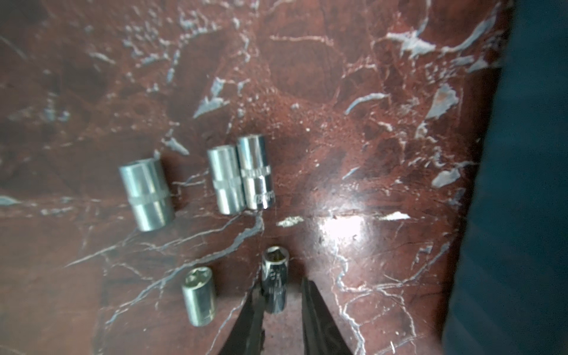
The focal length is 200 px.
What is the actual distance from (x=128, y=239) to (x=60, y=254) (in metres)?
0.030

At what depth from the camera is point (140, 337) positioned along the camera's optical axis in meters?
0.101

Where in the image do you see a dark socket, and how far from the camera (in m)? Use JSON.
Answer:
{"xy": [274, 282], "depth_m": 0.087}

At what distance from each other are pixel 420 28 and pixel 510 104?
0.040 meters

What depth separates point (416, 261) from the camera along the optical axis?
0.101 meters

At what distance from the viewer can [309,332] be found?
78 mm

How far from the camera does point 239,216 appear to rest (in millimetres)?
88

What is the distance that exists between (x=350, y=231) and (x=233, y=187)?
0.189 ft

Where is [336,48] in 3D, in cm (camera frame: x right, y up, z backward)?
(2.0, 4.4, -7.4)

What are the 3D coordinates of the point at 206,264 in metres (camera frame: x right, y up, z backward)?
(-0.036, -0.038, -0.093)

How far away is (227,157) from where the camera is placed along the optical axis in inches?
2.83

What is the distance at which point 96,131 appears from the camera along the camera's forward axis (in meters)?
0.075

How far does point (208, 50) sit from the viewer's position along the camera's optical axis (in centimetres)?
7.1

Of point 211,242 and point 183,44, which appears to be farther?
point 211,242

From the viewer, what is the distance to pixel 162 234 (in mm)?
87

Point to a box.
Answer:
(521, 189)

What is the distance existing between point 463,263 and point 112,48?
0.164 metres
